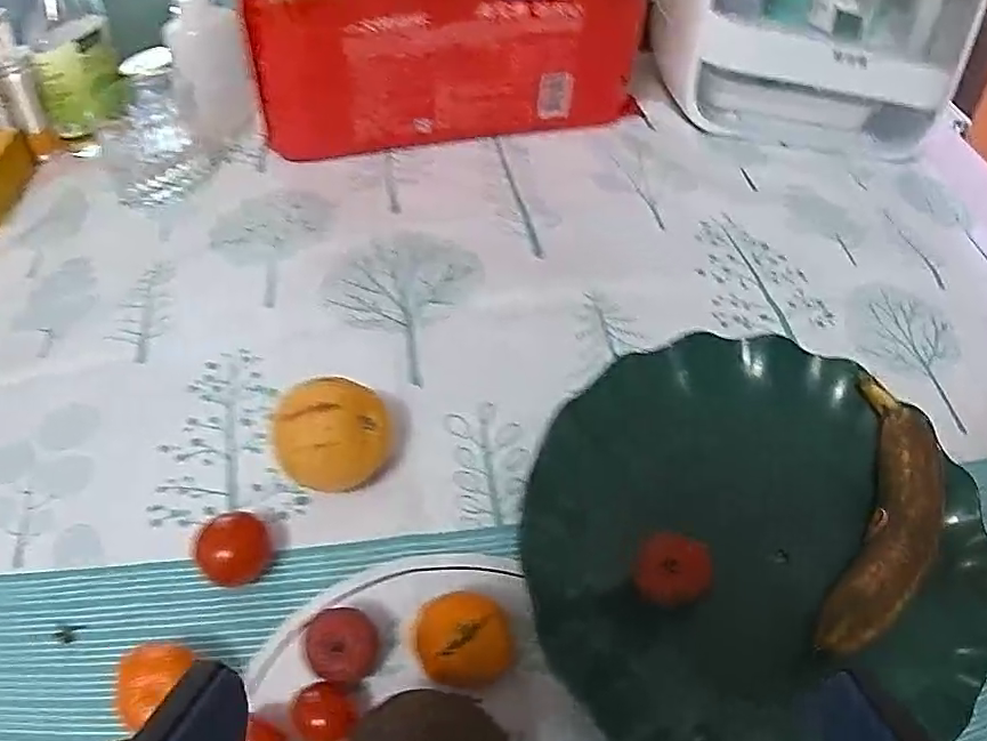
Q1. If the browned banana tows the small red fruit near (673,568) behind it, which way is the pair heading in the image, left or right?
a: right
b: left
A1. a

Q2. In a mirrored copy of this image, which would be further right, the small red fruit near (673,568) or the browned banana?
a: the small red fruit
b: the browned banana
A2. a

